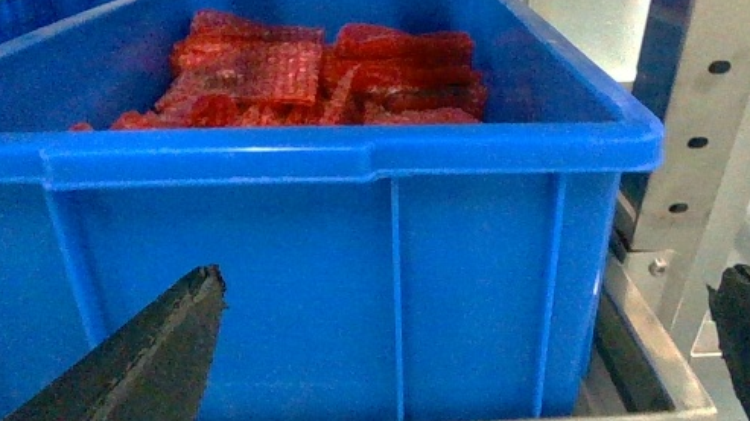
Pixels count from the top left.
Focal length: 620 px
Looking down the gripper's axis, the fingertips are behind the large blue bin at (414, 268) by 12 cm.
